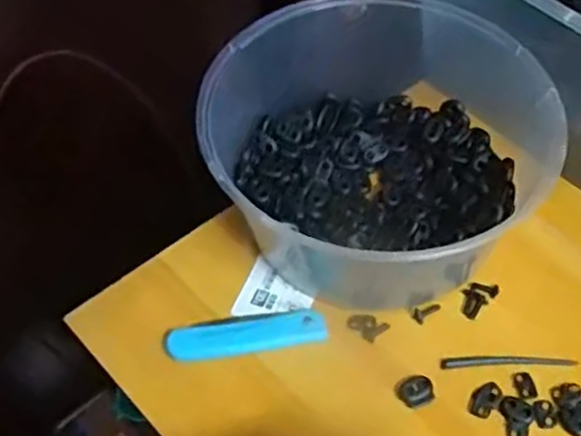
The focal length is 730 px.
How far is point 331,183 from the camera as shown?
54.0 cm

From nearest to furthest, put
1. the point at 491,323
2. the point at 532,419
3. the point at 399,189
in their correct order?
1. the point at 532,419
2. the point at 491,323
3. the point at 399,189

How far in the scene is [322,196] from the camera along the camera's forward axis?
1.729ft

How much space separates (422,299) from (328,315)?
0.211 ft

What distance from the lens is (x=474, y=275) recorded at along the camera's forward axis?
0.49 metres

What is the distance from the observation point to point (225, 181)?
1.440 feet

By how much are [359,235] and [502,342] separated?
0.388ft

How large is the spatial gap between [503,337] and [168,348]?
21.7 cm

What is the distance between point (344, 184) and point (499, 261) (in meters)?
0.13

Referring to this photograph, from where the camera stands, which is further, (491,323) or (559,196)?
(559,196)

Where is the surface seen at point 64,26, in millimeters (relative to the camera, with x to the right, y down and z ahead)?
(-167, -142, 573)

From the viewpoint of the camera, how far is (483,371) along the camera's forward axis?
0.45 meters

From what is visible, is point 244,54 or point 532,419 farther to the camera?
point 244,54

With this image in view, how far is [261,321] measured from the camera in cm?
48.0

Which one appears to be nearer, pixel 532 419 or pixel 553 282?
pixel 532 419

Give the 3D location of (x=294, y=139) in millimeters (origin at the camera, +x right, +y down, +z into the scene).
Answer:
(3, -58, 551)

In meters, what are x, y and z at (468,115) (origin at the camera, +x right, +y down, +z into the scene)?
(0.135, -0.078, 0.549)

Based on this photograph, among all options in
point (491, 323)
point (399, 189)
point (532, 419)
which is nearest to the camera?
point (532, 419)

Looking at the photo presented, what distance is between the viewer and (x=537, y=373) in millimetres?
450

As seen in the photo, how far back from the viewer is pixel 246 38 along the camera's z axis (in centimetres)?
50.4

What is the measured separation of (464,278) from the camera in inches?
19.09

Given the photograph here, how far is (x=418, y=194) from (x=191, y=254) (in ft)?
0.55

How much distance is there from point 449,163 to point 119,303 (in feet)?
0.82
